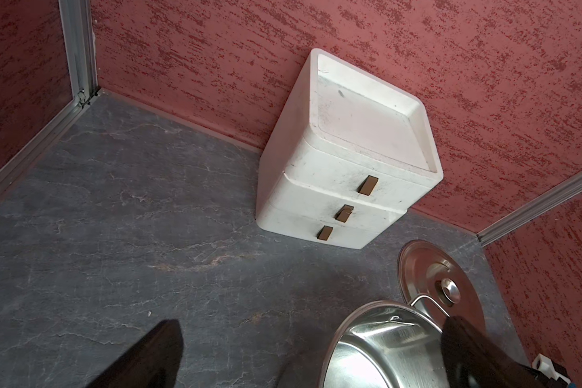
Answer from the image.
Question: Can you confirm the white three-drawer box located at column 351, row 163 lies to the right of the end effector?
Answer: yes

Question: How far in front of the tool tip does the white three-drawer box located at column 351, row 163 sit along the tool axis, ignoring sideways offset?
Answer: Close to 32.5 centimeters.

